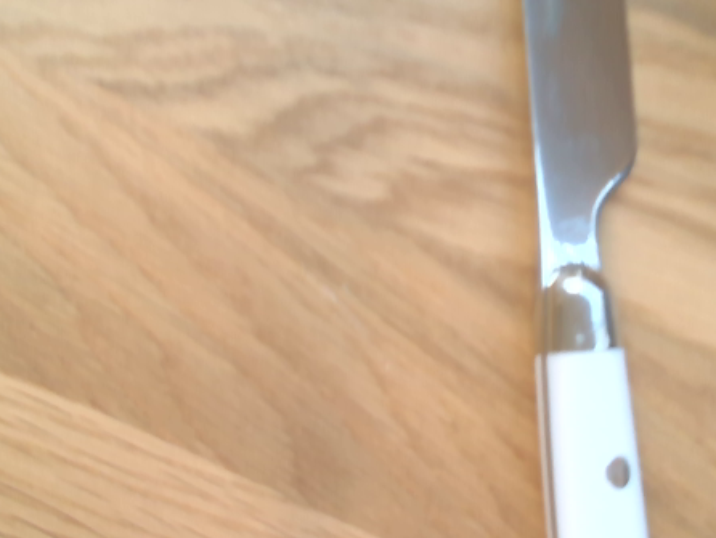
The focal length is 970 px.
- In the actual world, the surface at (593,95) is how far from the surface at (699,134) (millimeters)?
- approx 19 mm
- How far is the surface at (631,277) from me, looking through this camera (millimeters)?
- Close to 169 mm.
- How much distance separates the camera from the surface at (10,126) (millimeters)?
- Close to 169 mm.
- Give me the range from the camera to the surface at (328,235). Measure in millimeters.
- 169 mm from the camera.
